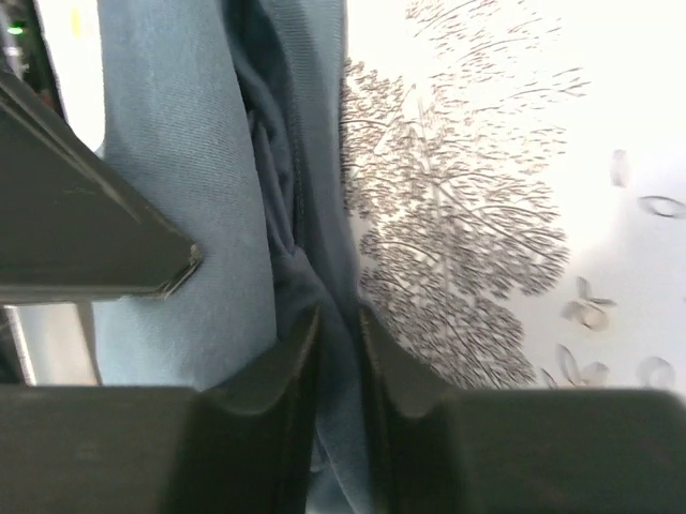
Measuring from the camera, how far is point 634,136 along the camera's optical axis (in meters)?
0.09

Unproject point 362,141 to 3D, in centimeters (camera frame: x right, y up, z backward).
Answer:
(0.6, 4.0, -14.0)

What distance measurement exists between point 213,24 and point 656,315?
0.13 m

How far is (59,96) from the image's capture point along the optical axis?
346mm

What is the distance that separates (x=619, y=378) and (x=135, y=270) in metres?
0.11

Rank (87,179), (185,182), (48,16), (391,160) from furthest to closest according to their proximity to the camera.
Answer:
1. (48,16)
2. (391,160)
3. (185,182)
4. (87,179)

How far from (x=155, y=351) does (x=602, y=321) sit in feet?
0.36

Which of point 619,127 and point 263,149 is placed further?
point 263,149

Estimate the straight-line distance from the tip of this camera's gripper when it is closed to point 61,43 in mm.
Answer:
331

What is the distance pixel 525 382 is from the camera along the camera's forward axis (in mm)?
116

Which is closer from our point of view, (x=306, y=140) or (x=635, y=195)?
(x=635, y=195)

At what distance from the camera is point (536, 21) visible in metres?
0.10

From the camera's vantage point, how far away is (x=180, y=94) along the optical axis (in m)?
0.11

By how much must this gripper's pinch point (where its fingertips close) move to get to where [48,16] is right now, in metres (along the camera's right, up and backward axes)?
(-0.230, 0.212, -0.178)

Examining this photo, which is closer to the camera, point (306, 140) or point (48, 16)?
point (306, 140)

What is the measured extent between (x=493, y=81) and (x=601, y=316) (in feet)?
0.21

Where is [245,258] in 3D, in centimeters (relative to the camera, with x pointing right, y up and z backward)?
(-2.7, 0.1, -11.5)

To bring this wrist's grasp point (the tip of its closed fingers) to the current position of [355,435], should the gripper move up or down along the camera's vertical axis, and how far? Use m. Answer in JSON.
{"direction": "down", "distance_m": 0.036}

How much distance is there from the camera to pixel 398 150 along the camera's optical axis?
0.13m

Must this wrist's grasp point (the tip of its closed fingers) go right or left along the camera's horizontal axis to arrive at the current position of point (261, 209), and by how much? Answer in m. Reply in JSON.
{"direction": "left", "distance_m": 0.023}

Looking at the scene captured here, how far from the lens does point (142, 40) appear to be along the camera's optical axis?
4.13 inches

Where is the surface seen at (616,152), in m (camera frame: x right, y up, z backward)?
(0.060, 0.024, -0.092)

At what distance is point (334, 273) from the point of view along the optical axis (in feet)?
0.46

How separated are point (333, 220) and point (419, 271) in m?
0.03

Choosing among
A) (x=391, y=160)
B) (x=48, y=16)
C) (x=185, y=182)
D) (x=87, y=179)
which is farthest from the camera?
(x=48, y=16)

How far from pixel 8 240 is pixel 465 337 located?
11.2 cm

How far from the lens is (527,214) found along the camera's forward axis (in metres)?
0.11
